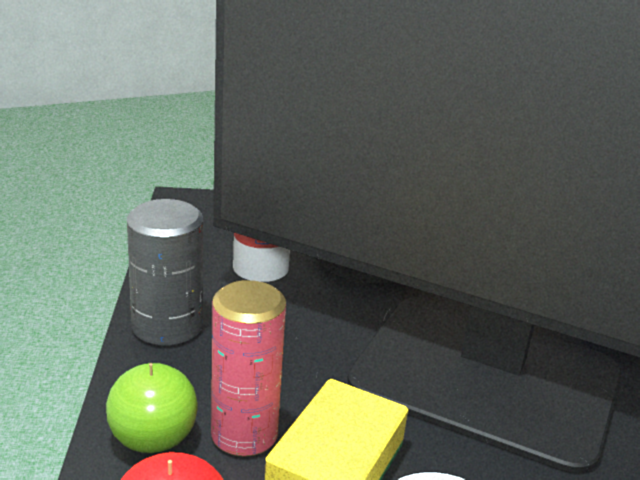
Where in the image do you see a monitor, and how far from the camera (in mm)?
[452,193], 693 mm

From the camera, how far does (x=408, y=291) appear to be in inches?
34.64

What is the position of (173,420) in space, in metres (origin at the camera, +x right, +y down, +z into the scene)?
(-0.109, 0.134, 0.620)

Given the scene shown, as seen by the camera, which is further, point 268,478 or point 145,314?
point 145,314

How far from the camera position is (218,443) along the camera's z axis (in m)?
0.65

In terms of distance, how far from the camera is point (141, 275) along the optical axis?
730 mm

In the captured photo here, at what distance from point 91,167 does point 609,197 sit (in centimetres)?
230.3

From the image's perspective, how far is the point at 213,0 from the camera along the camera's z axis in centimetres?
325.9

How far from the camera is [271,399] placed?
631mm

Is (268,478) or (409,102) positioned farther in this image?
(409,102)

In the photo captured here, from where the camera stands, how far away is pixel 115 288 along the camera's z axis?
6.932 ft

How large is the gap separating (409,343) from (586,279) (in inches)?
7.18

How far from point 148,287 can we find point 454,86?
1.026 ft

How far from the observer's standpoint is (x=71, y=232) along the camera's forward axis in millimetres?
2342

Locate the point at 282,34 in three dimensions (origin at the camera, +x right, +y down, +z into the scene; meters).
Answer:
(-0.031, -0.172, 0.700)

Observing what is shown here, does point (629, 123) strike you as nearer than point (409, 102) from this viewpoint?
Yes

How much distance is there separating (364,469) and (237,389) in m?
0.11

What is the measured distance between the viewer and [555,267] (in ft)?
2.23
